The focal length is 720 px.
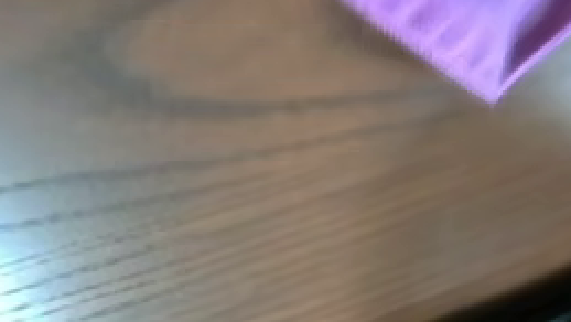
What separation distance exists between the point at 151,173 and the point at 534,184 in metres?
0.188

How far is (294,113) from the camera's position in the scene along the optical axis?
0.257 m

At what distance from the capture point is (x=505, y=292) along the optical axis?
36.1 cm

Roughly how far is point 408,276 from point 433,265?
0.043 feet

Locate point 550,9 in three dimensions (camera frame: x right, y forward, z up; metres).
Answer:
(0.101, 0.291, 0.059)

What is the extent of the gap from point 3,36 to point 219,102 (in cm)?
7.5

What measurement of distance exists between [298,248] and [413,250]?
0.060m

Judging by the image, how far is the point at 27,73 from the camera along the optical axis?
0.202 meters

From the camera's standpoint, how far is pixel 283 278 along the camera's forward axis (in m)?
0.284

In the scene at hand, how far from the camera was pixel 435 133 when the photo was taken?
0.297 metres

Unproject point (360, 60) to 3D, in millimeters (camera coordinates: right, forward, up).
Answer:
(26, 264, 37)

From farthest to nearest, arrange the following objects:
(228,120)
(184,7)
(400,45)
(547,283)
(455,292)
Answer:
(547,283)
(455,292)
(400,45)
(228,120)
(184,7)

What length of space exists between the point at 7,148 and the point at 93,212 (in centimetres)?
3.7

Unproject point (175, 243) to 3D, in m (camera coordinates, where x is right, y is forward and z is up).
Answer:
(-0.039, 0.252, -0.029)

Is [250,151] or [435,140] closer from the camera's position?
[250,151]

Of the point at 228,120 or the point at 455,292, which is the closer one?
the point at 228,120

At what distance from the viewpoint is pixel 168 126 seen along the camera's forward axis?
23.3cm

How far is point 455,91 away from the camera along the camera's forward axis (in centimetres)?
29.4

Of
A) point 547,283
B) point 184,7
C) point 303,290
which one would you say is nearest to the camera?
point 184,7

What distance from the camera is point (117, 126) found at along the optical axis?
0.224 metres

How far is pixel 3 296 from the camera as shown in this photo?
22.5 cm
